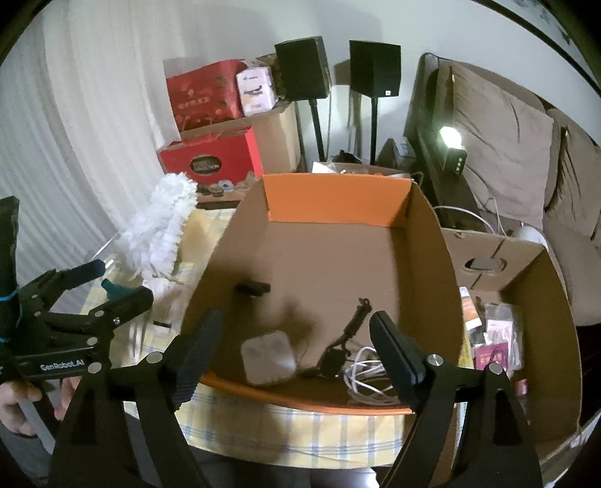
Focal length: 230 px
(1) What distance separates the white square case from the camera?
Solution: It's 234 millimeters away.
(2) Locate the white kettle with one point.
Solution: I can't answer that: there isn't a white kettle in the photo.
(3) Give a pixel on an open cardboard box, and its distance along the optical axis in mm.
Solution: <240, 233>, 305 millimeters
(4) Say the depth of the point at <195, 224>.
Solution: 348 millimeters or so.
